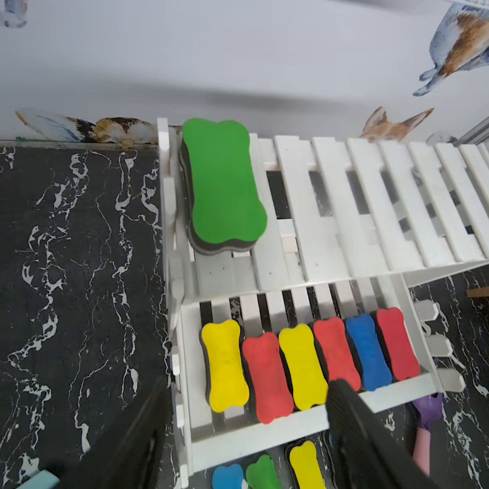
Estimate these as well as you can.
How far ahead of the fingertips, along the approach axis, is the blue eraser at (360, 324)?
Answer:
16.3 cm
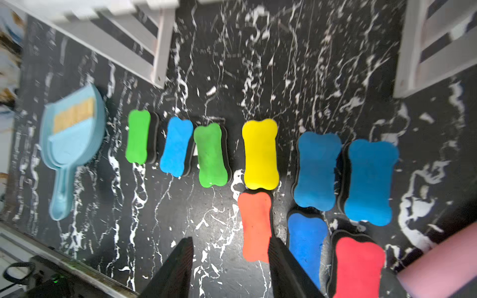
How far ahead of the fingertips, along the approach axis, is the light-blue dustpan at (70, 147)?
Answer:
19.2 cm
